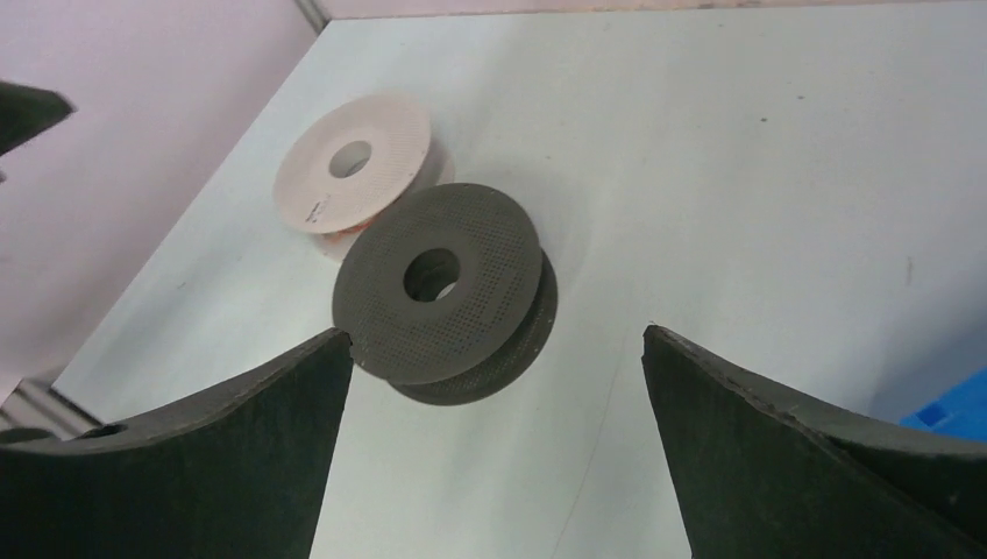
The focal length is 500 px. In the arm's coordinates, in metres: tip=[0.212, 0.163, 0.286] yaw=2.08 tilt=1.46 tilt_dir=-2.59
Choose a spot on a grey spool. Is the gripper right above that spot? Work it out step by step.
Grey spool: pixel (444, 309)
Going straight down, the gripper lands at: (623, 492)
Gap right in the image ≈ -0.120 m
Gap up in the image ≈ 0.137 m
Image right, in the arm's axes = (cos(yaw), sin(yaw)) = (cos(2.08), sin(2.08)) = (-0.487, 0.873)
Image up, in the arm's axes = (-sin(yaw), cos(yaw)) = (-0.873, -0.487)
Move = gap right · image right + gap up · image up = -0.120 · (-0.487, 0.873) + 0.137 · (-0.873, -0.487) = (-0.061, -0.171) m
New position = tip + move = (0.212, 0.163) + (-0.061, -0.171) = (0.151, -0.008) m
Length of the move = √((-0.061)² + (-0.171)²) = 0.182 m
Lined up (within 0.02 m)? 0.182 ≥ 0.02, so no
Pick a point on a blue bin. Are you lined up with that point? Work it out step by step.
Blue bin: pixel (954, 416)
Going straight down, the gripper lands at: (623, 492)
Gap right in the image ≈ 0.204 m
Gap up in the image ≈ 0.026 m
Image right, in the arm's axes = (cos(yaw), sin(yaw)) = (cos(2.08), sin(2.08)) = (-0.487, 0.873)
Image up, in the arm's axes = (-sin(yaw), cos(yaw)) = (-0.873, -0.487)
Move = gap right · image right + gap up · image up = 0.204 · (-0.487, 0.873) + 0.026 · (-0.873, -0.487) = (-0.122, 0.165) m
New position = tip + move = (0.212, 0.163) + (-0.122, 0.165) = (0.090, 0.328) m
Length of the move = √((-0.122)² + 0.165²) = 0.205 m
Lined up (within 0.02 m)? 0.205 ≥ 0.02, so no
